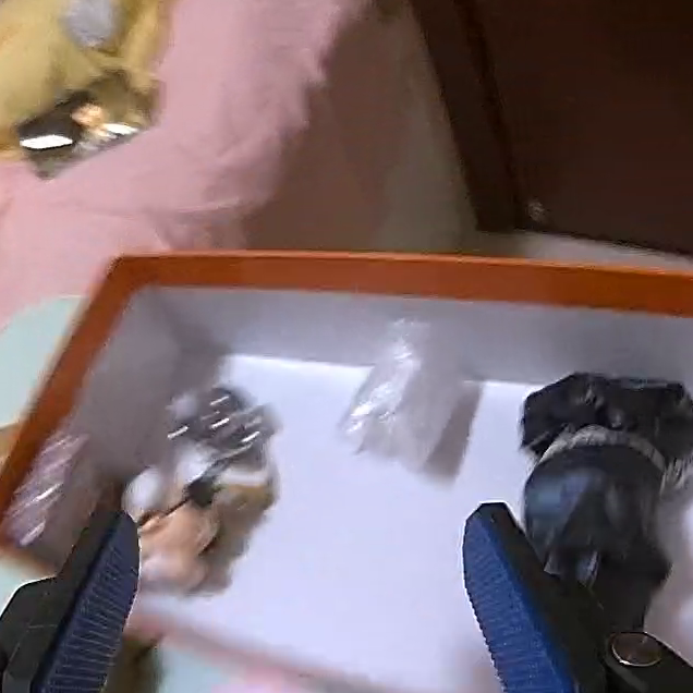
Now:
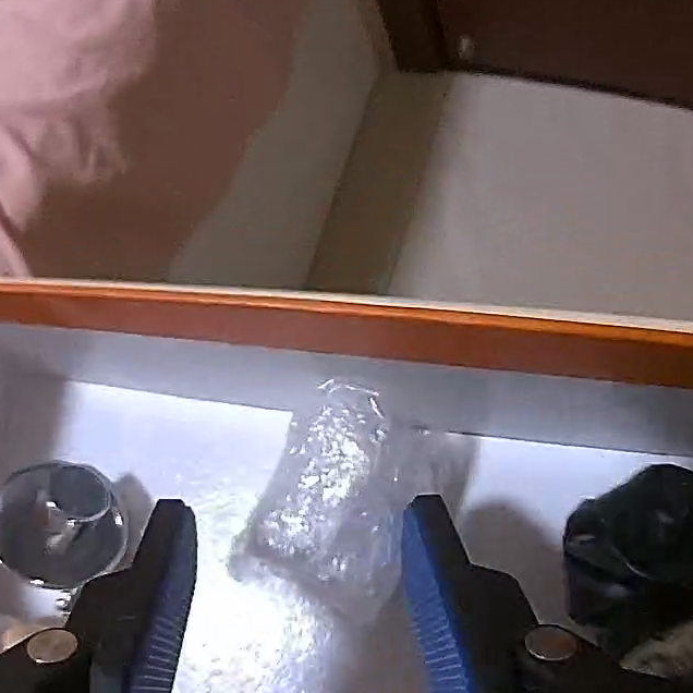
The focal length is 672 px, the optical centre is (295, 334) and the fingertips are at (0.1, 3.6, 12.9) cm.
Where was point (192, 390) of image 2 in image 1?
[314, 352]
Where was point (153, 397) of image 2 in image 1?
[282, 361]
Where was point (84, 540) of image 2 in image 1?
[224, 433]
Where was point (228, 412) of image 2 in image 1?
[333, 368]
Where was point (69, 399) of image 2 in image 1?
[223, 362]
